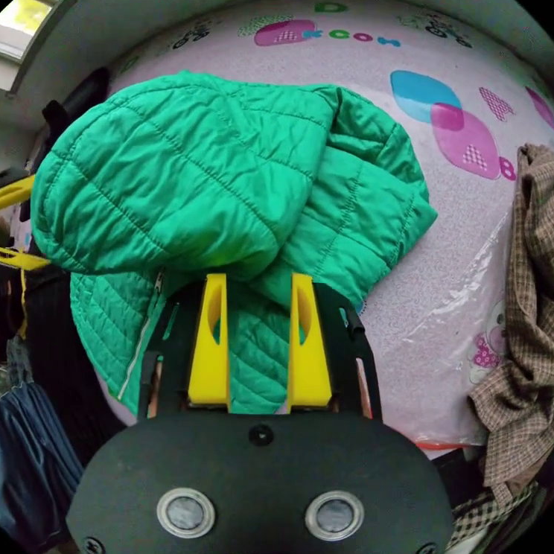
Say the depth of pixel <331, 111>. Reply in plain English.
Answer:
Its depth is about 13.8 centimeters.
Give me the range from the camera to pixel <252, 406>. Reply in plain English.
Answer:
The camera is 19.9 centimeters from pixel <252, 406>.
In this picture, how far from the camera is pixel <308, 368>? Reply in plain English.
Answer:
Roughly 6.9 centimeters from the viewpoint.
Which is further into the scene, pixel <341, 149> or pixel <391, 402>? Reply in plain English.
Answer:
Pixel <391, 402>.
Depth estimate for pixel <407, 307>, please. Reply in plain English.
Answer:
19.1 centimeters, roughly.
